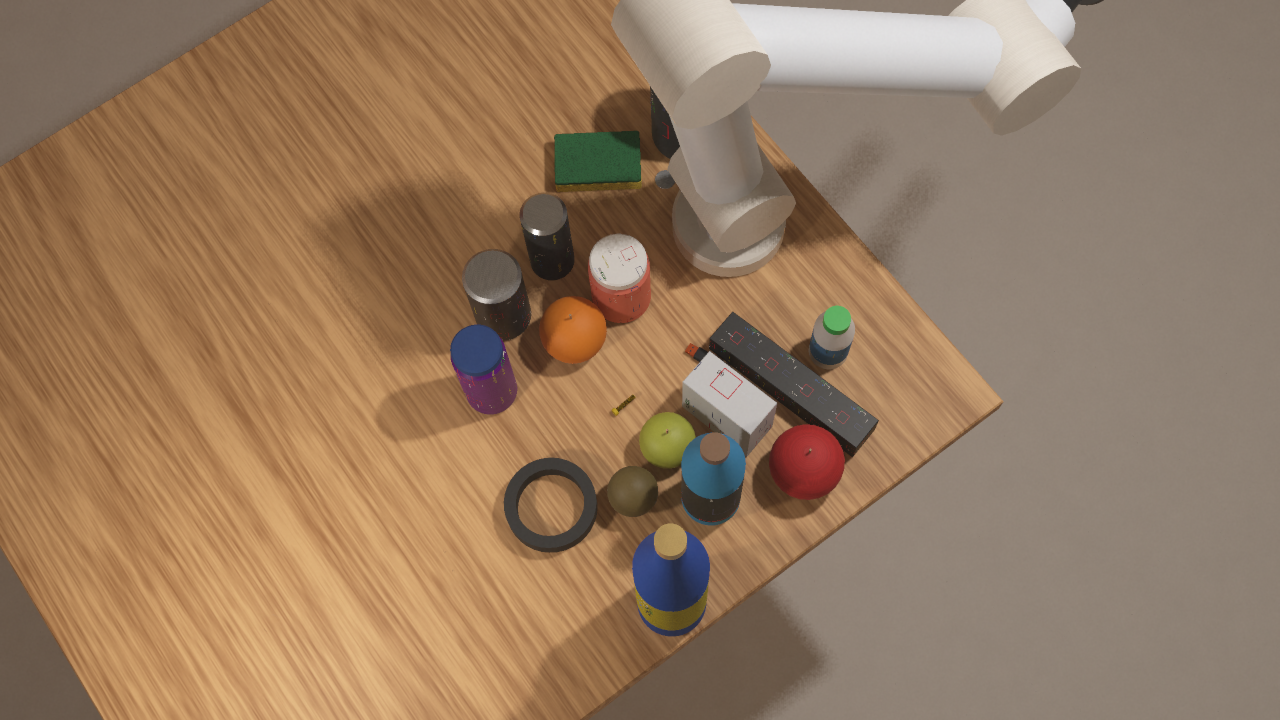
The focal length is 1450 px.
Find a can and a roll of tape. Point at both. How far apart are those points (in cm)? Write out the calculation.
Can: at (497, 292), depth ≈ 158.7 cm
Roll of tape: at (538, 472), depth ≈ 162.1 cm
Difference across the image ≈ 20.4 cm
Depth difference = 162.1 − 158.7 = 3.4 cm
Total distance = √(difference across the image² + depth difference²) = √(20.4² + 3.4²) = 20.7 cm
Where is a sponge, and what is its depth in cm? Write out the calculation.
Position in the image: (597, 161)
Edges: (555, 163), (640, 159)
Span in pixels = √((640 − 555)² + (163 − 159)²) = 85 px
Physical span ≈ 10.3 cm
Depth = focal length × physical span / span in pixels = 1450 × 10.3 / 85 = 175.7 cm
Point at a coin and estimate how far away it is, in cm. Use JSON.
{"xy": [664, 180], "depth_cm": 176.3}
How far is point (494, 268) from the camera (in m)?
1.597
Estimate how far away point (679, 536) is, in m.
1.307
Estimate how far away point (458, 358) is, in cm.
153.9
